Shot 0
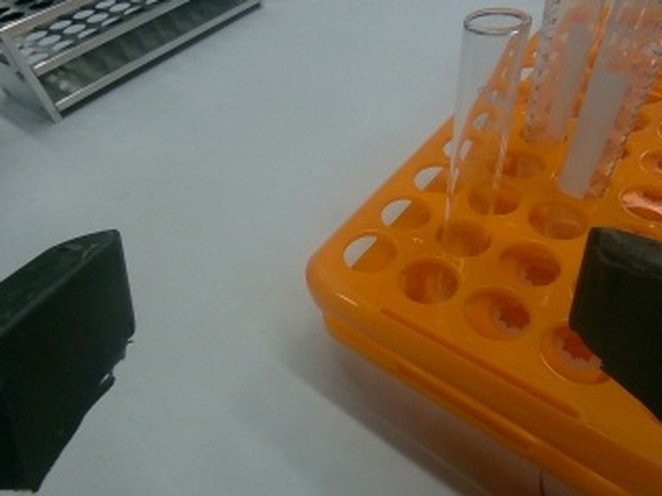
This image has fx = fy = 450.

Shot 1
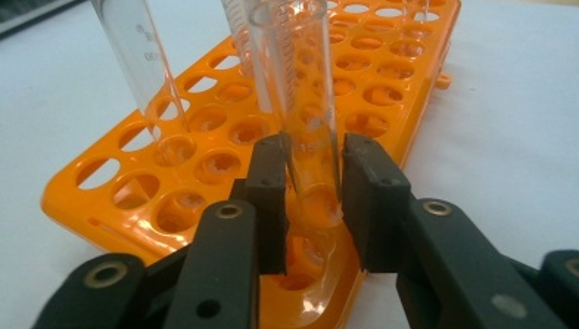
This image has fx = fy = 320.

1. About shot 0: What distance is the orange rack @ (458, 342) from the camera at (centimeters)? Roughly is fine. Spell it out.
thirteen centimetres
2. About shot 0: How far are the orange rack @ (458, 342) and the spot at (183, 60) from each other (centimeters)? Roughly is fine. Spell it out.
thirty-seven centimetres
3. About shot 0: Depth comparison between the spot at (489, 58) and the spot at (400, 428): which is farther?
the spot at (400, 428)
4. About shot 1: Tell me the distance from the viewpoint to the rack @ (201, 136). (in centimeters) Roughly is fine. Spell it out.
fourteen centimetres
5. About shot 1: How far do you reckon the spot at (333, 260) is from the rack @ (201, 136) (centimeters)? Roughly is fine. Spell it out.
eight centimetres
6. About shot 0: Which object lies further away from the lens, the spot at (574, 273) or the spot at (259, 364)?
the spot at (259, 364)
